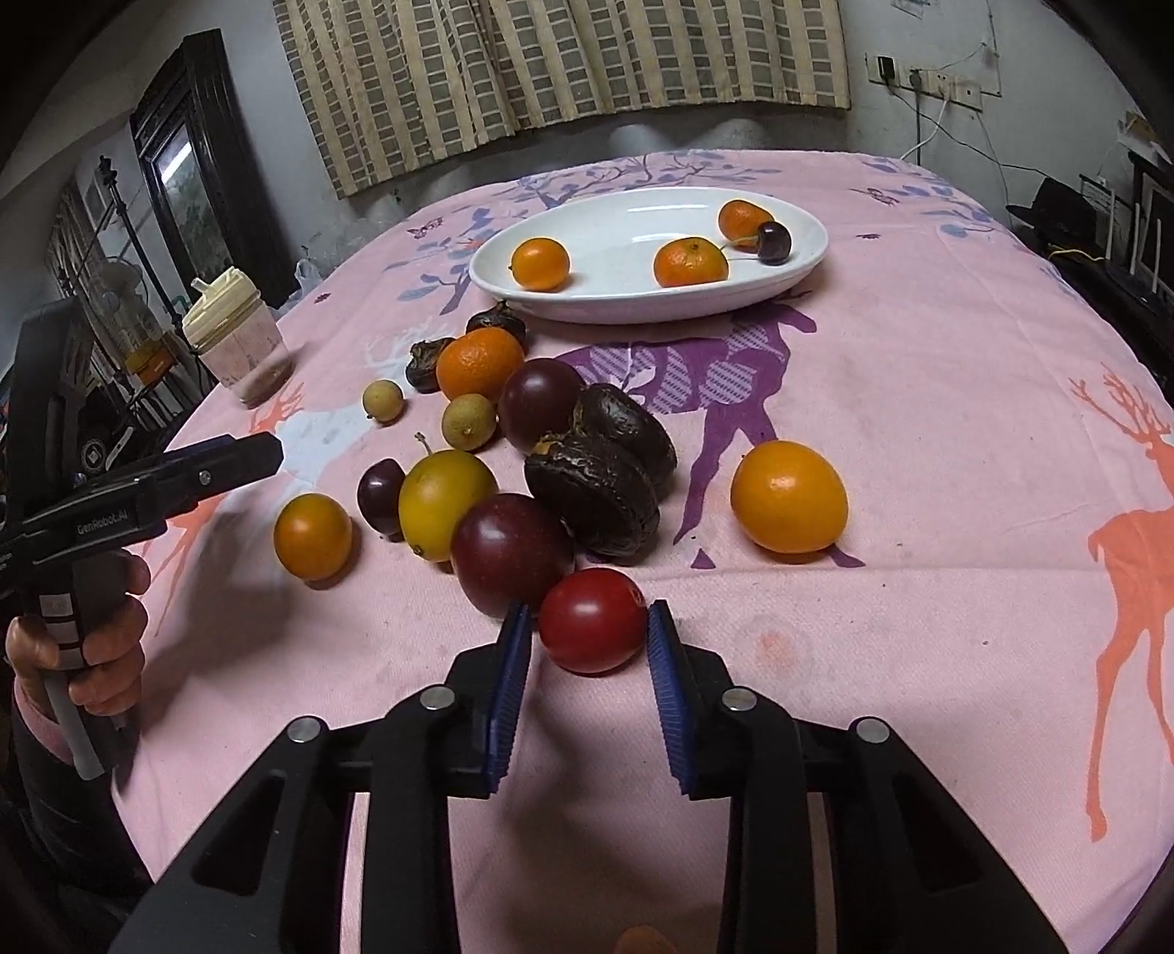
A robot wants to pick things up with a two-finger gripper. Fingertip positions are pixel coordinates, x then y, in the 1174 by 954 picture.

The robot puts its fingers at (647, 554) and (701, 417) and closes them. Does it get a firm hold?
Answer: No

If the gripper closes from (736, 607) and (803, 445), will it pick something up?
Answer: Yes

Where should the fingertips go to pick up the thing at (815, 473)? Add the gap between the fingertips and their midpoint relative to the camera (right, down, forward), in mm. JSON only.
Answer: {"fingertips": [[693, 460], [892, 578]], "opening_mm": 82, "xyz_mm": [66, 5, 140]}

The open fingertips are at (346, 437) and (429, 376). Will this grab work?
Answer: No

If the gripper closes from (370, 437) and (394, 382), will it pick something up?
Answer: Yes

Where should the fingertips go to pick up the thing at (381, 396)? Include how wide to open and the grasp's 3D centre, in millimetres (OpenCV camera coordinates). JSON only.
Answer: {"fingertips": [[357, 417], [419, 390]], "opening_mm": 44, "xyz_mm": [-120, -57, 244]}

